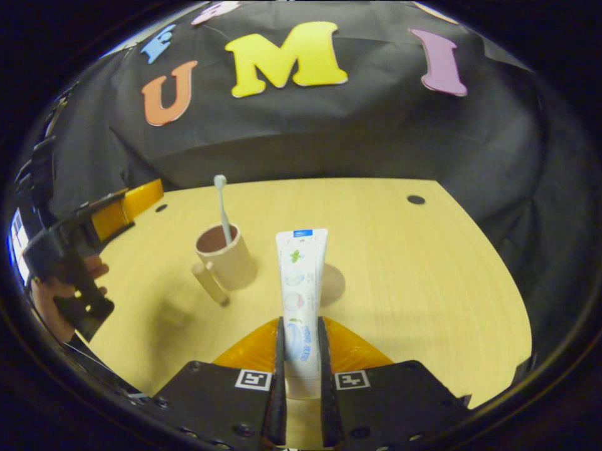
what depth is the tan cup at [223, 254] at
Reply in plain English.
Answer: Around 25.7 centimeters.
what depth is the pale toothbrush at [226, 228] at
Reply in plain English.
Answer: Around 28.9 centimeters.
what depth is the wooden desktop at [405, 294] at
Reply in plain English.
Answer: Around 26.8 centimeters.
what depth is the round brown coaster at [335, 283] at
Reply in plain English.
Answer: Around 30.7 centimeters.
